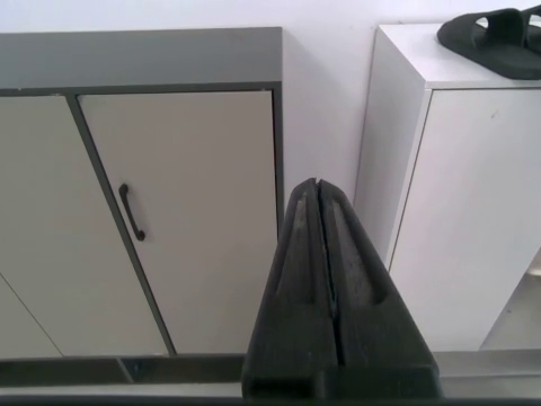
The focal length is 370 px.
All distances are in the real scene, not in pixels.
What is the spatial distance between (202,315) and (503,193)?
1.768 feet

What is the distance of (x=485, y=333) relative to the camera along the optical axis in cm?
71.2

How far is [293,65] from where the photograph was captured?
649 millimetres

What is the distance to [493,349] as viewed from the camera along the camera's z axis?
711 millimetres

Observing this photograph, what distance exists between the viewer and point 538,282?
0.813 meters

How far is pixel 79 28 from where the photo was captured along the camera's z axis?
0.623 metres

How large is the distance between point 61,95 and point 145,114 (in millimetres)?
102

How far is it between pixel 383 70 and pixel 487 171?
22.1 centimetres

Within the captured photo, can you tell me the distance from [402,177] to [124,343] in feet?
2.095

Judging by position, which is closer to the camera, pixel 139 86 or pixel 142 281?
pixel 139 86

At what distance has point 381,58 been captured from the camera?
58.7 centimetres

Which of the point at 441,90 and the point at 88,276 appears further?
the point at 88,276

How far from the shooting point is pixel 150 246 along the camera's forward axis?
573 mm

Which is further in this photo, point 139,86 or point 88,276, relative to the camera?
point 88,276

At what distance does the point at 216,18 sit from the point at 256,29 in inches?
2.66

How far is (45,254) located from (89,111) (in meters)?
0.284

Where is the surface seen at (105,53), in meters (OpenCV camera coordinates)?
(-0.231, -0.210, 0.529)

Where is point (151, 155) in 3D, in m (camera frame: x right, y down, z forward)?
(-0.151, -0.061, 0.479)

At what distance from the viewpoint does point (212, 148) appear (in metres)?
0.469

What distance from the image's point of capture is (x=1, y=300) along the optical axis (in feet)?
2.239

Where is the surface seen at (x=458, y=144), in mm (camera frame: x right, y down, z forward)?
(243, -75, 464)
